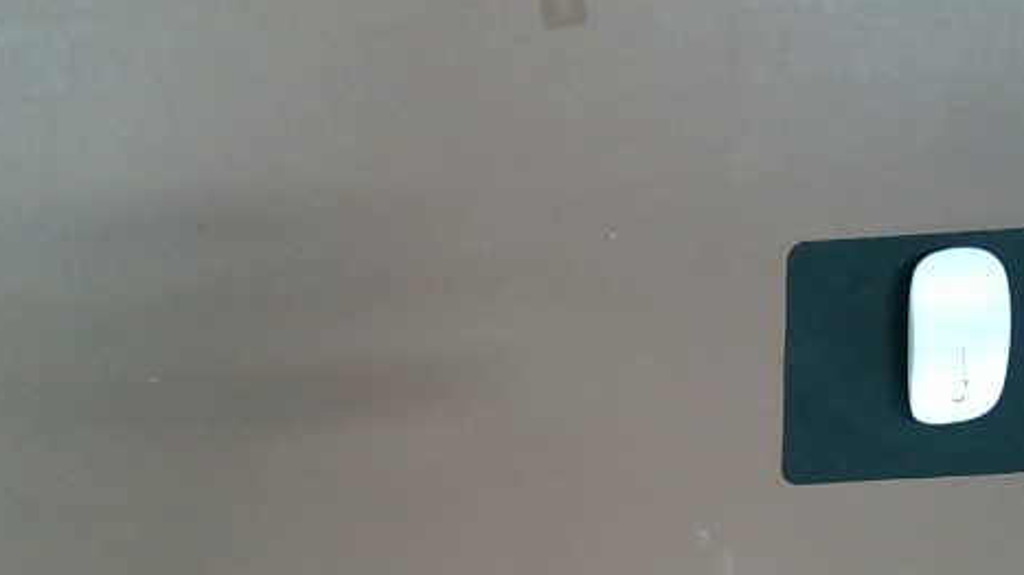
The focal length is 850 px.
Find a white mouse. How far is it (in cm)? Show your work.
Location: (959, 297)
Endpoints: (959, 249), (959, 420)
Size in the image = 420 − 249 = 171 px
True size ≈ 10.7 cm
Depth = focal length × true size / size in the image = 850 × 10.7 / 171 = 53.2 cm
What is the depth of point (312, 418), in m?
0.551
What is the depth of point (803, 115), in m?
0.485
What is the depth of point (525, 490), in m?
0.564
